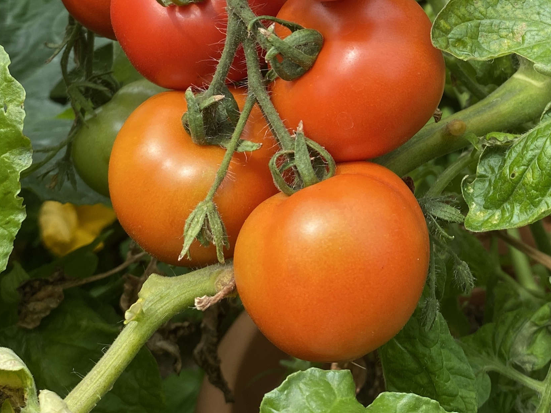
1. Please work out how wide the red tomato at 335,263 is. Measure in mm. Digits only.
64
2. How far does the red tomato at 335,263 lie from the point of view of this shot in mm? Digits only.
402
3. From where this photo was taken, how far away is the cluster of tomatoes at 341,101 in mm? Digits only.
425
